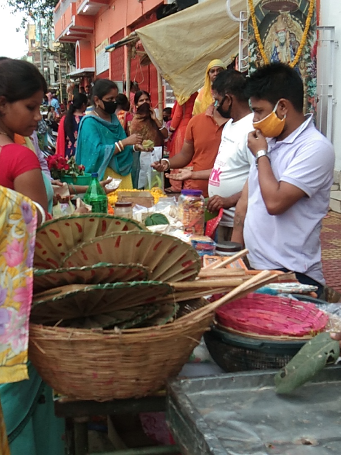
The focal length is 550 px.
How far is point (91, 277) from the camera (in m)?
1.585
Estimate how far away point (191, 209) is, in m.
3.252
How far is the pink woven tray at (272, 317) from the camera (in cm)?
176.6
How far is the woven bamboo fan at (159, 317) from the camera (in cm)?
162.0
